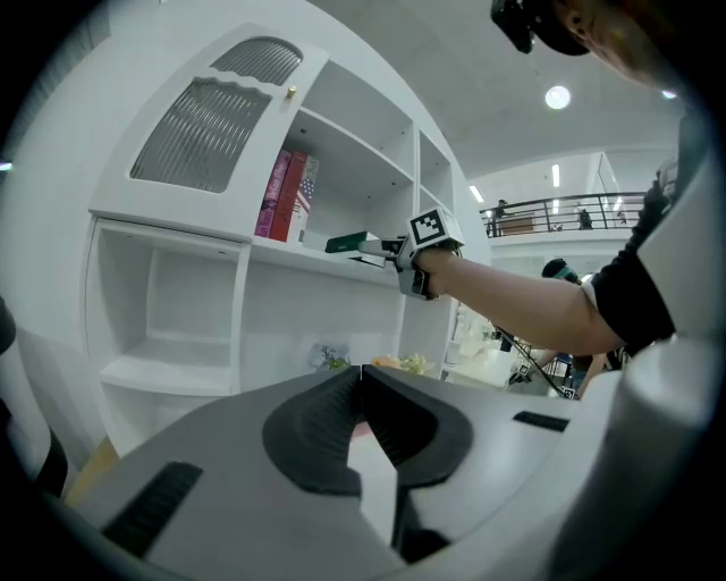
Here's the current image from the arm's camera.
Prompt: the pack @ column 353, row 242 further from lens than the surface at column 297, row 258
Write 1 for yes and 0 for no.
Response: 1

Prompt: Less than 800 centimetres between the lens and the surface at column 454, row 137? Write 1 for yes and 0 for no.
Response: 1

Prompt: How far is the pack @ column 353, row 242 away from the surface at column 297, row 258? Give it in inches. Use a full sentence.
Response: The segment joining the pack @ column 353, row 242 and the surface at column 297, row 258 has a length of 5.4 inches.

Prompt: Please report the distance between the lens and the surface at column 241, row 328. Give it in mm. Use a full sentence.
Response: The surface at column 241, row 328 is at a depth of 438 millimetres.

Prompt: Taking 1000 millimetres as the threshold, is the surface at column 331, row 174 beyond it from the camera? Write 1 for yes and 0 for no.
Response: 0

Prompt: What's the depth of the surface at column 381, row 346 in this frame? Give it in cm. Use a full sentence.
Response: Along the camera's viewing axis, the surface at column 381, row 346 is 77.3 centimetres out.

